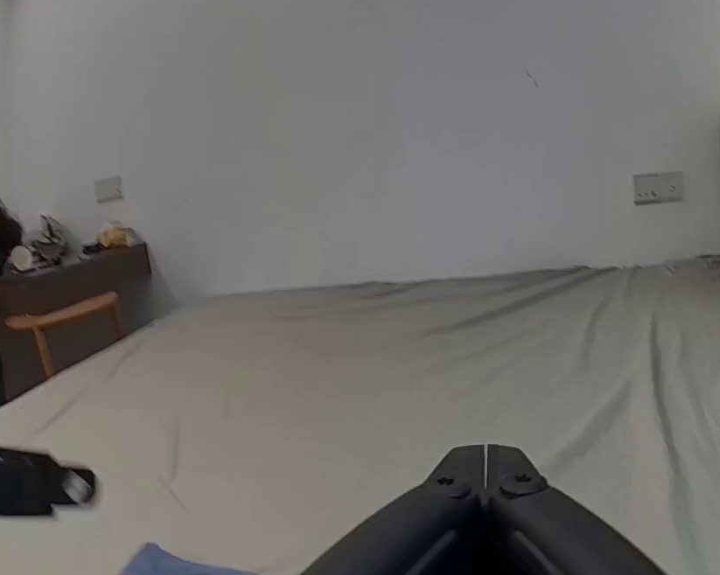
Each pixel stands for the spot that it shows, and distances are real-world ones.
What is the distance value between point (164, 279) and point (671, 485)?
1995 millimetres

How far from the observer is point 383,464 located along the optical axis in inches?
27.71

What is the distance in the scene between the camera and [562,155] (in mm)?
1460

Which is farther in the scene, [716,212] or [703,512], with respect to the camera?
[716,212]

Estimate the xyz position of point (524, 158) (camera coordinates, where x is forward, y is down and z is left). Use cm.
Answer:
(150.1, -41.8, -52.3)

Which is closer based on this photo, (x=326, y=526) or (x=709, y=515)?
(x=709, y=515)

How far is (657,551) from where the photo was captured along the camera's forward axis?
16.07 inches

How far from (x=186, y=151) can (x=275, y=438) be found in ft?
4.619

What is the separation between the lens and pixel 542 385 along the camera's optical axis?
82.9 centimetres

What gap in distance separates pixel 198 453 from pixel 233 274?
119.2cm

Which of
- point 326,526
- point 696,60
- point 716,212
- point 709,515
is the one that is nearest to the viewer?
point 709,515

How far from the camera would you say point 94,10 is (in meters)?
1.869

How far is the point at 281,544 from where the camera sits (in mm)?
567

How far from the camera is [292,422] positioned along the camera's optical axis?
2.876 ft

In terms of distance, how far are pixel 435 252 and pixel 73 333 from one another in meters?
1.317

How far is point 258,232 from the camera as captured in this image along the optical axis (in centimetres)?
185.9

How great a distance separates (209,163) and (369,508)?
61.71 inches

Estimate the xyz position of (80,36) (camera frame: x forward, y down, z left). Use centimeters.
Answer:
(192.4, -108.6, 137.3)

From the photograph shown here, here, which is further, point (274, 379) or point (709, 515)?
point (274, 379)

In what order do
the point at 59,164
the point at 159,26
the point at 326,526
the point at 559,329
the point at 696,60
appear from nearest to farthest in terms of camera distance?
the point at 326,526 < the point at 559,329 < the point at 696,60 < the point at 159,26 < the point at 59,164

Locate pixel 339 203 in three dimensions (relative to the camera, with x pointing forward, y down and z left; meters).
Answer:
(1.731, -0.292, 0.075)

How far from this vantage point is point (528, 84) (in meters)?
1.434

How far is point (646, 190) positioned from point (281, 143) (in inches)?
50.39
